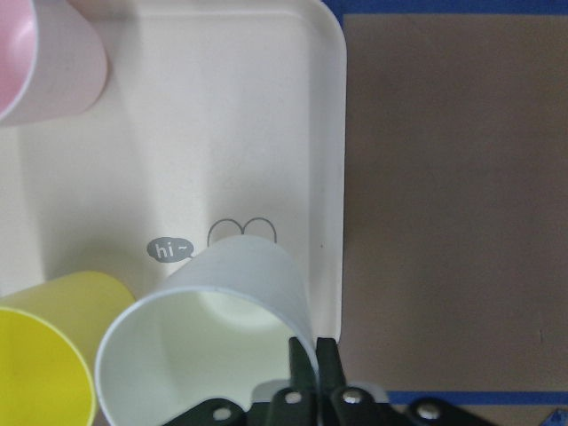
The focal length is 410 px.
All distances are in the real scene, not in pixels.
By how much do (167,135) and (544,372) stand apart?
287 mm

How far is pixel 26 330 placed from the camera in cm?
22.2

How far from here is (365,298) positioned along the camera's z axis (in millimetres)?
264

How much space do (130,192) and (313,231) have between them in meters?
0.11

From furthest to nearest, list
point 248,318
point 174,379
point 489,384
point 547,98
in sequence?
point 489,384 → point 547,98 → point 248,318 → point 174,379

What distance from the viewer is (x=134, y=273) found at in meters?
0.26

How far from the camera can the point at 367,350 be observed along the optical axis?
27.0 cm

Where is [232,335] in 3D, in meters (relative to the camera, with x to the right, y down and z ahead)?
(-0.028, 0.063, 0.215)

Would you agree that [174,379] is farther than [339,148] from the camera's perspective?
No

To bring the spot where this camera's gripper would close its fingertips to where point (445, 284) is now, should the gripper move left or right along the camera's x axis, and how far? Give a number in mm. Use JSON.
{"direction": "right", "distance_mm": 88}

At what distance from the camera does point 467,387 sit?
0.27 metres

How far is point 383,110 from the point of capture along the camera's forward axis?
0.24 m

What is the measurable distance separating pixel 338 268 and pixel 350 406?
0.481 feet

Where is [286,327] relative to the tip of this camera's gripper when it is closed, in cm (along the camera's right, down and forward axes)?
(-1.2, 0.1, 5.3)

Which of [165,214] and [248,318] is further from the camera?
[165,214]

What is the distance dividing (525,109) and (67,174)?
275mm

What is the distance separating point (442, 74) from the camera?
0.24m

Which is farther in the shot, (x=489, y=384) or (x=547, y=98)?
(x=489, y=384)

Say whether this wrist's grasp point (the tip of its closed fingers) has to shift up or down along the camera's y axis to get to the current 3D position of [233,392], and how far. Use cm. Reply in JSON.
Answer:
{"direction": "down", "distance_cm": 2.1}

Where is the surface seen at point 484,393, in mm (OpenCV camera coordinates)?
(132, 120, 275)

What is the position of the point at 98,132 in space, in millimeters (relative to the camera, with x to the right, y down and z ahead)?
(-112, -49, 244)

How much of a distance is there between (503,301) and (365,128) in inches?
5.60

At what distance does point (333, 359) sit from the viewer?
0.454 ft

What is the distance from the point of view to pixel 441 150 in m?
0.25

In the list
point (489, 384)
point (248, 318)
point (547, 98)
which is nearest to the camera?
point (248, 318)

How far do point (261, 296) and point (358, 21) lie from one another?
17.6 centimetres

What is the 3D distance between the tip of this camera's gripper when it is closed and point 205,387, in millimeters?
57
